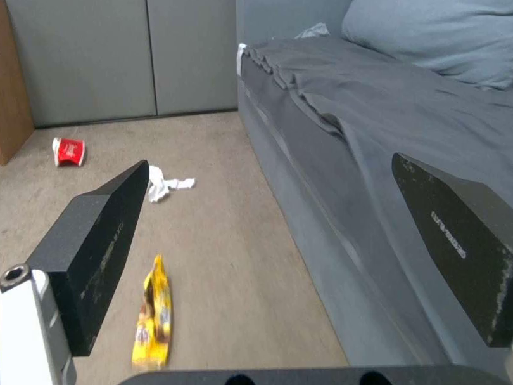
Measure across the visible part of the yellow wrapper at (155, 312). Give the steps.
Real size ≈ 5.9 cm
Edges: (141, 311), (171, 315)
Size in the image = √((171 − 141)² + (315 − 311)²) = 30 px
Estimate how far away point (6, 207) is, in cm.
84.8
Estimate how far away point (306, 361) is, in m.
0.537
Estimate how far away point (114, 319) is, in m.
0.573
